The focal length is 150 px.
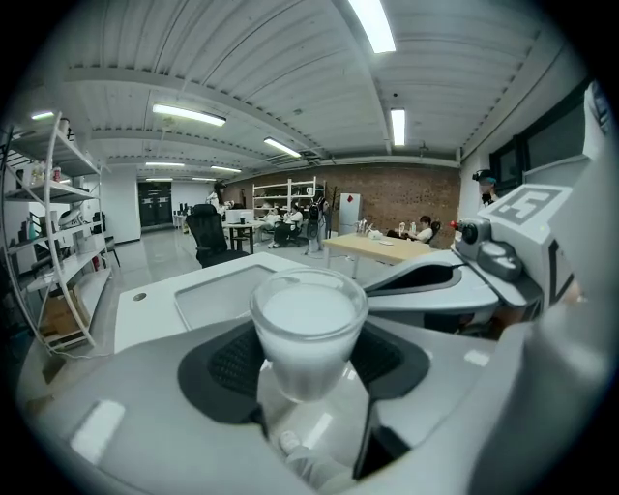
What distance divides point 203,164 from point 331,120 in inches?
179.13

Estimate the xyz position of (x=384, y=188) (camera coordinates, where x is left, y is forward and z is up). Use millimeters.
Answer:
(-1900, 3325, 1509)

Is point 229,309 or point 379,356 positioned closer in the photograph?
point 379,356

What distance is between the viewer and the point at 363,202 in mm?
3672

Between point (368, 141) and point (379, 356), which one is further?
point (368, 141)

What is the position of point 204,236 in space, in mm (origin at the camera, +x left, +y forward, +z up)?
(1240, 1509, 129)

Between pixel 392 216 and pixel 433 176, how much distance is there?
4.722 ft

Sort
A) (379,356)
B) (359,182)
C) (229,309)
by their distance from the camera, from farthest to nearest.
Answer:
(359,182)
(229,309)
(379,356)

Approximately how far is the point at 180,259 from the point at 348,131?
4381mm

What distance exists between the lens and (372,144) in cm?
287.9

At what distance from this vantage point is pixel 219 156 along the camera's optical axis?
3814mm

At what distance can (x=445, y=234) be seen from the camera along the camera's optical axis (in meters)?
2.753

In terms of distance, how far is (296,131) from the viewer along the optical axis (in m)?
2.623

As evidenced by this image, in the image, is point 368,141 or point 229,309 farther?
point 368,141

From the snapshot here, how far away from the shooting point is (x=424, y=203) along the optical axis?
289.9cm

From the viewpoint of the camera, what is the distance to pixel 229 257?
5.071 feet

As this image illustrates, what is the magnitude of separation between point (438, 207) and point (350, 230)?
88.62 inches

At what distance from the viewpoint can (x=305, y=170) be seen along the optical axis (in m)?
4.377

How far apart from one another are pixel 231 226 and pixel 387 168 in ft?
12.309

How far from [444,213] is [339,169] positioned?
294.1 centimetres

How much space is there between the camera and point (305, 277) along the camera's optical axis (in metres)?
0.083

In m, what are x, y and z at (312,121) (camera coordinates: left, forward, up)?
(-0.062, 2.222, 2.351)

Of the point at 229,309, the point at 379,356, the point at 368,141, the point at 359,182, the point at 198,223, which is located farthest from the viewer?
the point at 359,182
